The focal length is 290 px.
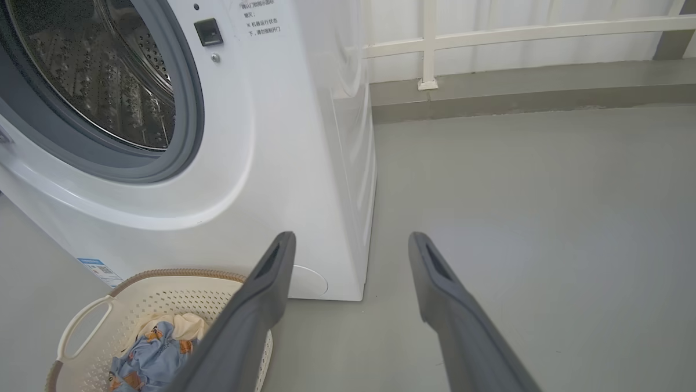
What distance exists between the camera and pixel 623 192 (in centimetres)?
62.6

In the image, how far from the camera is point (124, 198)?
43.1 centimetres

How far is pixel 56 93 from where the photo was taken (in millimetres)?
406

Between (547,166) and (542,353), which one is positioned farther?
(547,166)

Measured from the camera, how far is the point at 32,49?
375 millimetres

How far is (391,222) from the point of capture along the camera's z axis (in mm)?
669

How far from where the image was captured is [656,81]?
2.824 feet

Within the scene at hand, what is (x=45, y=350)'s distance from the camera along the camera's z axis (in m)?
0.546

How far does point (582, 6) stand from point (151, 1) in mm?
1184

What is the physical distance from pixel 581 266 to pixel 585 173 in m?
0.300

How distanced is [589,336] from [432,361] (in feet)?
0.776

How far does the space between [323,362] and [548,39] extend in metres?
1.243

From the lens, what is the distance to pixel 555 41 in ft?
3.313

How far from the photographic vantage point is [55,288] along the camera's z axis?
26.68 inches

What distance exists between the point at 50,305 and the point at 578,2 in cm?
168.2

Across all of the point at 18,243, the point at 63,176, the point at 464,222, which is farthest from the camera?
the point at 18,243

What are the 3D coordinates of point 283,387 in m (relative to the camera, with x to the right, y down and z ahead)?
(-0.098, 0.293, 0.438)

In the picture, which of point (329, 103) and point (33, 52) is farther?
point (33, 52)

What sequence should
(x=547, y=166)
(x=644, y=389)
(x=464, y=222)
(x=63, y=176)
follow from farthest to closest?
(x=547, y=166) > (x=464, y=222) > (x=63, y=176) > (x=644, y=389)

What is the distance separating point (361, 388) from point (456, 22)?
106.9cm

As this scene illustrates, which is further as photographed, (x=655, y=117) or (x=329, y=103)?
(x=655, y=117)

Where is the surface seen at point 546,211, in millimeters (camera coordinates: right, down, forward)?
(427, 32, 623)

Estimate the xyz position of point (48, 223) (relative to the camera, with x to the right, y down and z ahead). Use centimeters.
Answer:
(-53.1, 5.0, 47.9)
